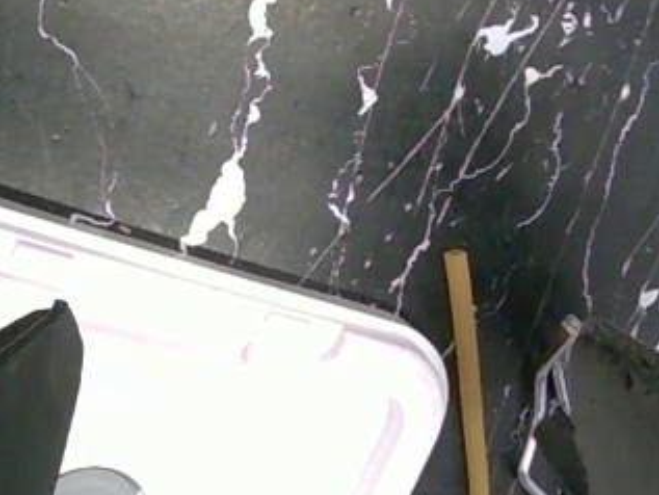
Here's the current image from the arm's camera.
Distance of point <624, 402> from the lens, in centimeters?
12.1
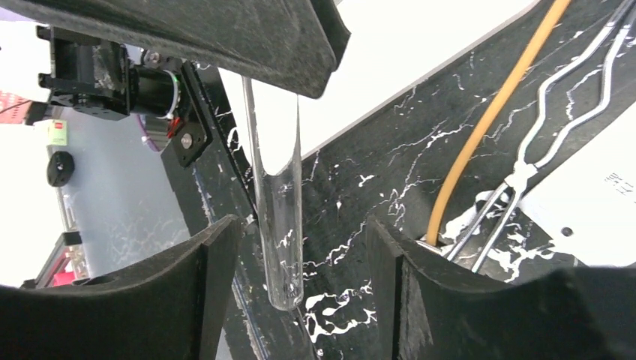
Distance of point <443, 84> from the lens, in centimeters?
23.6
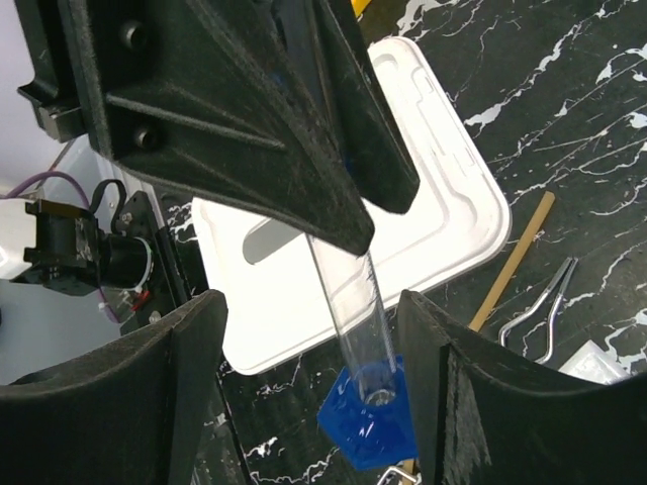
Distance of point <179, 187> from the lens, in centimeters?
13.1
